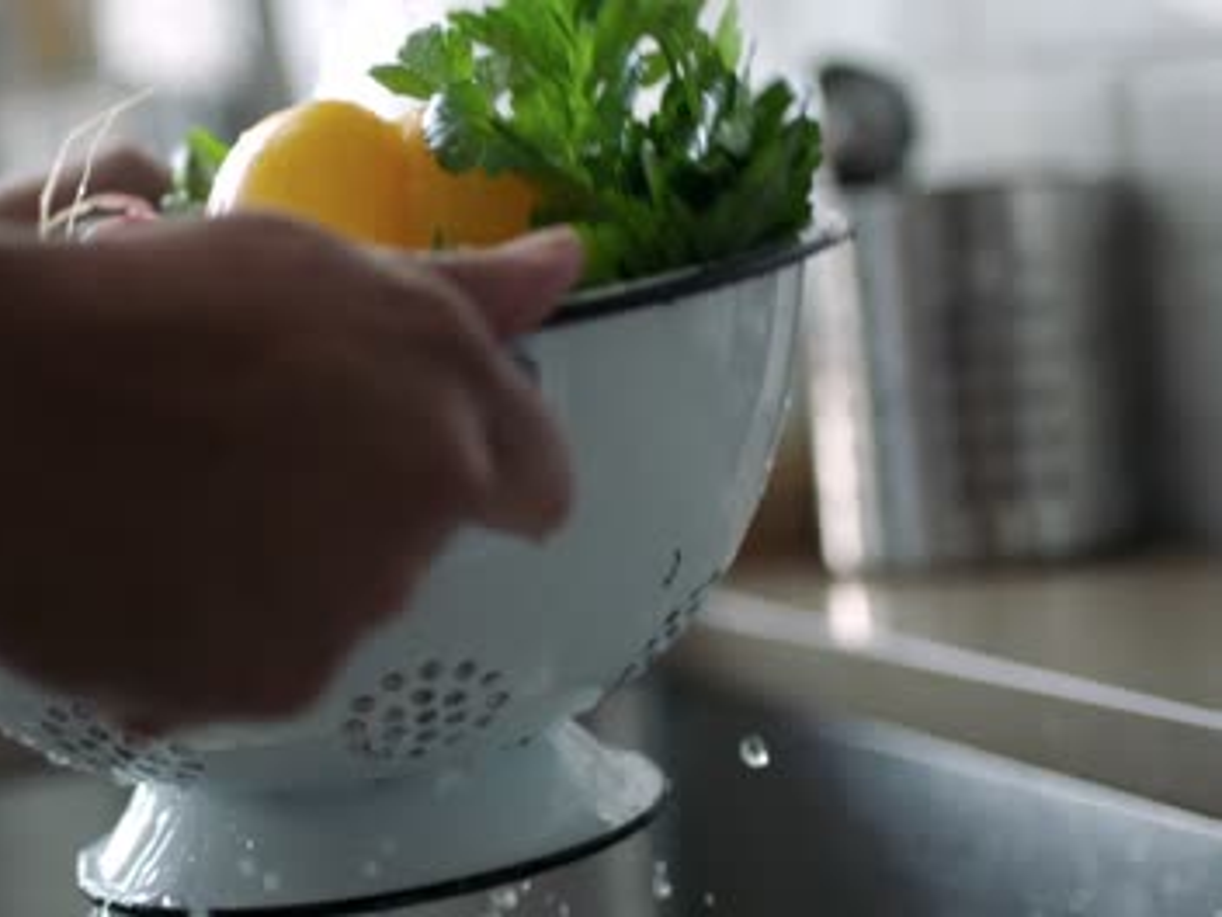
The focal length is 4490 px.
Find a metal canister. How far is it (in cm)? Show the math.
Location: (977, 376)
Endpoints: (928, 567), (1029, 178)
Apparent size = sqrt((1029 - 928)^2 + (567 - 178)^2) = 402 px
Actual size: about 17.0 cm
Distance from the camera = focal length * actual size / apparent size = 4490 * 17.0 / 402 = 189.9 cm
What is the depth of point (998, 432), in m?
1.898
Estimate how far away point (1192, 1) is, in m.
1.844
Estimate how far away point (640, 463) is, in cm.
110.3
